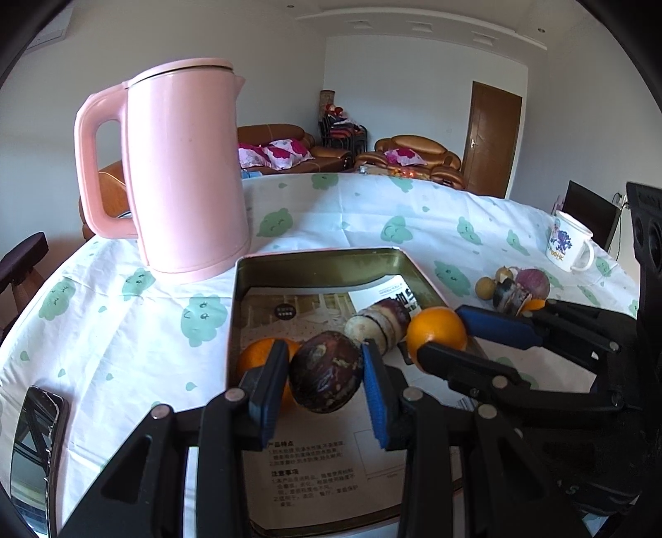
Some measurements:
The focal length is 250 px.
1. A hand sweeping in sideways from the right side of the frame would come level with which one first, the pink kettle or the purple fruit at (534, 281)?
The purple fruit
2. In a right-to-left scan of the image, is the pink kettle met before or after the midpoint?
After
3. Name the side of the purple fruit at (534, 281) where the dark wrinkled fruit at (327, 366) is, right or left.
Left
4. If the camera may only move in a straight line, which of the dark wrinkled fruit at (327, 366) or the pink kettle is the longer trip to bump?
The pink kettle
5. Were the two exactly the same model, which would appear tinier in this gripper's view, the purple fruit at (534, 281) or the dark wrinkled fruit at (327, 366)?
The purple fruit
